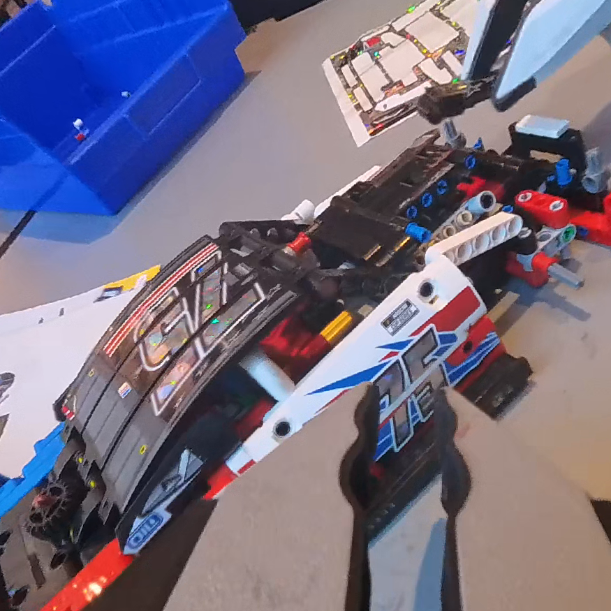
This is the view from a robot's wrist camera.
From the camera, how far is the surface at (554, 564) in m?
0.070 m

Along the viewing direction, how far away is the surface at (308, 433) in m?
0.110 m

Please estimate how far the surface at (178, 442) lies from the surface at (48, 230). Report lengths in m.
0.465 m

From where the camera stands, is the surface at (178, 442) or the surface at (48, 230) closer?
the surface at (178, 442)

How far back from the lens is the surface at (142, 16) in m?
0.647 m

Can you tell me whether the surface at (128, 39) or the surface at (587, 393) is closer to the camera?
the surface at (587, 393)

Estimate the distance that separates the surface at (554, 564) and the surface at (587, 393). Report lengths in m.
0.124 m

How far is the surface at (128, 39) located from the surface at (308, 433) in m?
0.652 m

